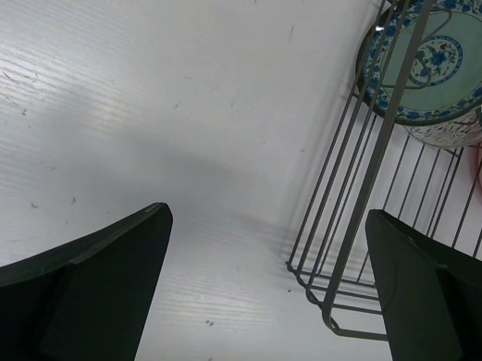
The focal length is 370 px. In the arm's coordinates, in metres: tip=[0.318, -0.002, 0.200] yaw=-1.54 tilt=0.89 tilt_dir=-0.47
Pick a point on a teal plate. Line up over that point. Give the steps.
Teal plate: pixel (469, 51)
Where the gripper would land: (161, 166)
Offset right in the image ≈ 0.258 m
Offset up in the image ≈ 0.104 m
Image right, in the arm's axes = (cos(yaw), sin(yaw)) = (cos(-1.54), sin(-1.54)) = (0.031, -1.000)
Image up, in the arm's axes = (-sin(yaw), cos(yaw)) = (1.000, 0.031)
Move = offset right × image right + offset up × image up = 0.258 × (0.031, -1.000) + 0.104 × (1.000, 0.031) = (0.112, -0.255) m
Goal = tip + move = (0.318, -0.002) + (0.112, -0.255) = (0.430, -0.257) m
Distance to move = √(0.112² + (-0.255)²) = 0.279 m
Already lined up (within 0.02 m)? 0.279 ≥ 0.02, so no
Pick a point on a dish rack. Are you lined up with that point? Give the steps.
Dish rack: pixel (412, 187)
Where the gripper would land: (161, 166)
Offset right in the image ≈ 0.316 m
Offset up in the image ≈ -0.045 m
Image right, in the arm's axes = (cos(yaw), sin(yaw)) = (cos(-1.54), sin(-1.54)) = (0.031, -1.000)
Image up, in the arm's axes = (-sin(yaw), cos(yaw)) = (1.000, 0.031)
Move = offset right × image right + offset up × image up = 0.316 × (0.031, -1.000) + (-0.045) × (1.000, 0.031) = (-0.035, -0.317) m
Goal = tip + move = (0.318, -0.002) + (-0.035, -0.317) = (0.283, -0.319) m
Distance to move = √((-0.035)² + (-0.317)²) = 0.319 m
Lined up (within 0.02 m)? 0.319 ≥ 0.02, so no
